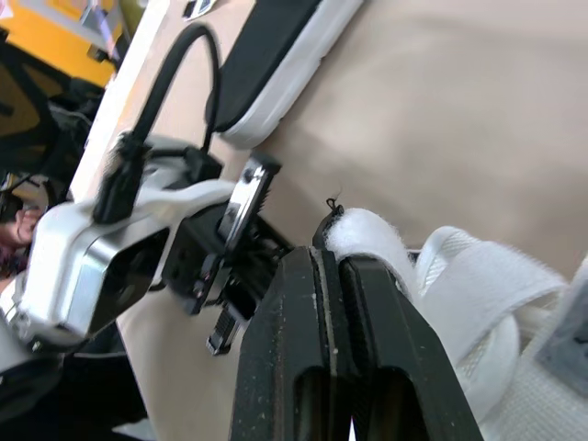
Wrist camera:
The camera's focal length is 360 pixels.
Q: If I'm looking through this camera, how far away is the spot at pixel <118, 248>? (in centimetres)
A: About 12.9 centimetres.
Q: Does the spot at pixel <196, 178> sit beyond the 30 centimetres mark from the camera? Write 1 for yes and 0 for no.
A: 0
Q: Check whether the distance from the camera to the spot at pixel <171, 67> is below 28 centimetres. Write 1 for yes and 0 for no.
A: 1
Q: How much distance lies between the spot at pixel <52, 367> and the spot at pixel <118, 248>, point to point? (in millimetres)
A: About 194 millimetres.
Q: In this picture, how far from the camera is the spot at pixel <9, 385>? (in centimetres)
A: About 23.5 centimetres.
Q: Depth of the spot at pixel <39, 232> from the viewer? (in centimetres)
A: About 12.5 centimetres.
